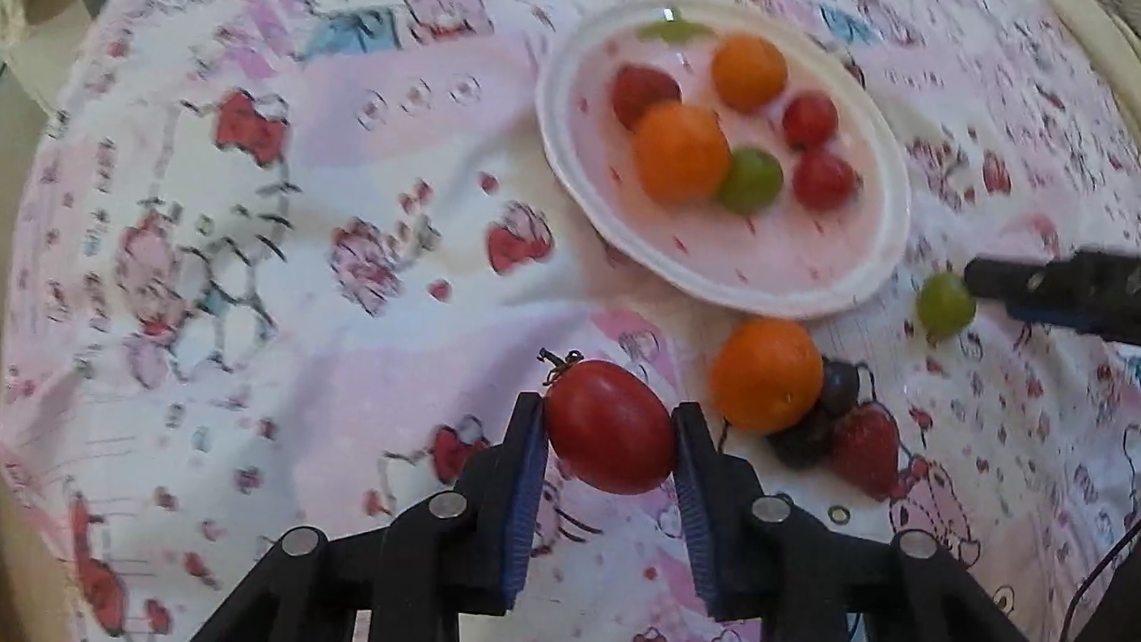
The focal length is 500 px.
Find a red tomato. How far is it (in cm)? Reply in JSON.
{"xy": [610, 435], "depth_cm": 10.4}
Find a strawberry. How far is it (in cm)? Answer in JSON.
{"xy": [866, 448], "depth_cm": 16.5}
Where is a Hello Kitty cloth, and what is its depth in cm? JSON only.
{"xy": [280, 253], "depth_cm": 17.5}
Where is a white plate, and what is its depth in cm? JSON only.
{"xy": [880, 271], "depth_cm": 20.6}
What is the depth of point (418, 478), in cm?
14.4
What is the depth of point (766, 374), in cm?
16.4
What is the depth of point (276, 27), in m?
0.195
